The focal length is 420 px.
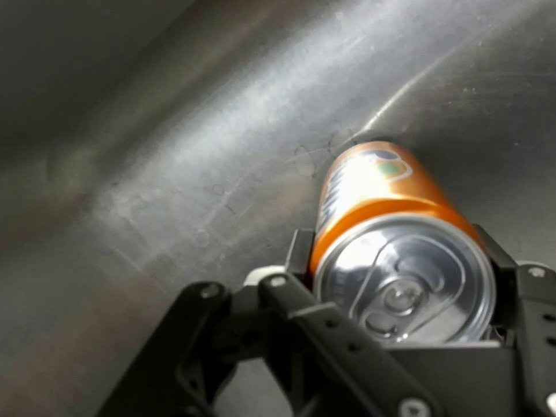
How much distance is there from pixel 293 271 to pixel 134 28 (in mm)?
111

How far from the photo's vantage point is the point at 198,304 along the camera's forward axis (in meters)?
0.112

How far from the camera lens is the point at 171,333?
4.01 inches

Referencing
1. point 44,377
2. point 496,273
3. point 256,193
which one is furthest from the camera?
point 256,193

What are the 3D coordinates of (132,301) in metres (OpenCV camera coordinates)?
(-0.082, 0.053, 0.247)

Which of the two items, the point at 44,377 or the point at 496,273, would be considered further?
the point at 44,377

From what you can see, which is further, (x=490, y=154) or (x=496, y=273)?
(x=490, y=154)

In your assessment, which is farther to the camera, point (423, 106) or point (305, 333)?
point (423, 106)

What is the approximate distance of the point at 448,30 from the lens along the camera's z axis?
0.181 meters

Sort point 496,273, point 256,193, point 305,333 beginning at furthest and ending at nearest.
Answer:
point 256,193, point 496,273, point 305,333

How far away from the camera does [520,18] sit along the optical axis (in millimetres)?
172

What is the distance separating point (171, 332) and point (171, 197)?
0.463 feet

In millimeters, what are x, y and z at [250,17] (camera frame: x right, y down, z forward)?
(-12, -85, 190)

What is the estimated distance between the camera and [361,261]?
0.132 metres

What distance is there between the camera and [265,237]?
23.5cm

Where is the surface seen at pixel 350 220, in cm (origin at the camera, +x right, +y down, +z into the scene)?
(2.3, 0.4, 13.3)

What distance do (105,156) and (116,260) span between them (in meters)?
0.059

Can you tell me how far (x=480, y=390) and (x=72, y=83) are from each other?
17.5 cm

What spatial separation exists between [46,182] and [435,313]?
0.632 feet

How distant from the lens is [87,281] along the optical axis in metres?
0.229

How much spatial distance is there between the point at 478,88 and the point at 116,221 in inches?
7.74

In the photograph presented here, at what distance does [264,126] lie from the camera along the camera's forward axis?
21.3cm

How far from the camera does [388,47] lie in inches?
7.44
